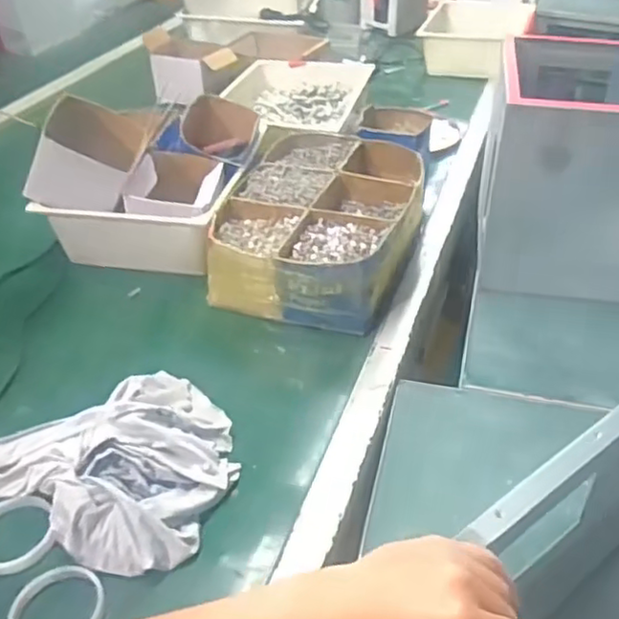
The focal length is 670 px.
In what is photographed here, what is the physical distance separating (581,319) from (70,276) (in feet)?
2.652

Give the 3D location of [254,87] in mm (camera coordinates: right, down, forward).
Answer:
(-120, -499, 1526)

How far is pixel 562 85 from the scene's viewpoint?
110.4 cm

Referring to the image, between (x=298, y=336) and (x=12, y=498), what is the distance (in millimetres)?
444

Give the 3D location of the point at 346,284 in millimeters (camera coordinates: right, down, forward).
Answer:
(53, -34, 915)

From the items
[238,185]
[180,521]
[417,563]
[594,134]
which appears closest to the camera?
[417,563]

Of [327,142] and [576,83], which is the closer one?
[576,83]

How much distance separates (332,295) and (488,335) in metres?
0.228

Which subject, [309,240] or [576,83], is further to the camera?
[576,83]

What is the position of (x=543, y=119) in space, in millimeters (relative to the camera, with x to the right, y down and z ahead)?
(311, -253, 855)

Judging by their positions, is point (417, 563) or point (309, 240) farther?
point (309, 240)

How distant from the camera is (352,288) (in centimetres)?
91.9

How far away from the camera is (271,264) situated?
922 millimetres

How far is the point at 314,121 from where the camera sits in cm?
144.0

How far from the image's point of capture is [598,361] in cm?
88.1

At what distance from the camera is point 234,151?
1.172 meters

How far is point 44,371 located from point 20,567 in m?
0.310

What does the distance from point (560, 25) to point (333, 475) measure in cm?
212.9

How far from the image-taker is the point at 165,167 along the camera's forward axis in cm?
115.2

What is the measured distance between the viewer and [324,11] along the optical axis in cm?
203.9

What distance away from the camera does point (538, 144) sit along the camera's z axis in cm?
87.2

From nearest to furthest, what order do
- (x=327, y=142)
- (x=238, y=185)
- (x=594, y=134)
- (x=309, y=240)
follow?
(x=594, y=134)
(x=309, y=240)
(x=238, y=185)
(x=327, y=142)

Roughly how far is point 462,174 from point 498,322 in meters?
0.488
